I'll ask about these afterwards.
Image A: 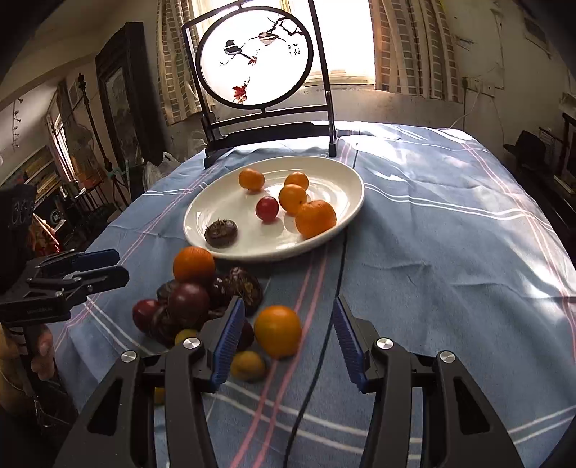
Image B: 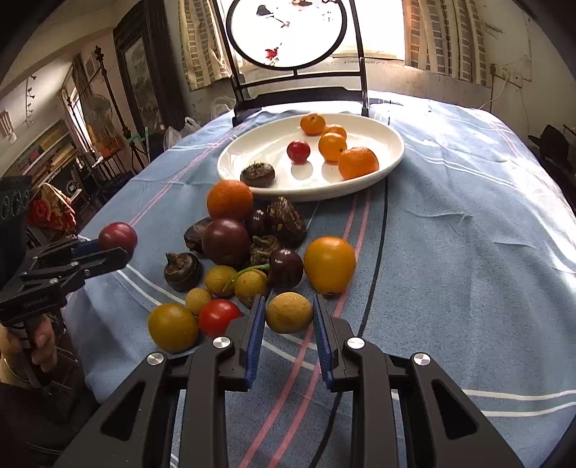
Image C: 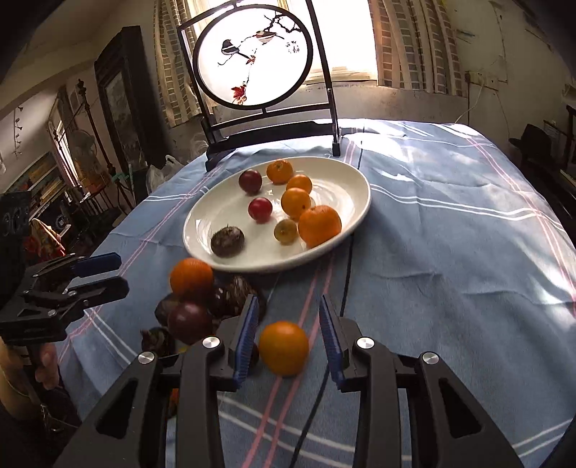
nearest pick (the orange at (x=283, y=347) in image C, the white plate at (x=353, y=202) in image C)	the orange
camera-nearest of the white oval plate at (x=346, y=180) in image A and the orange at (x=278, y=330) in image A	the orange
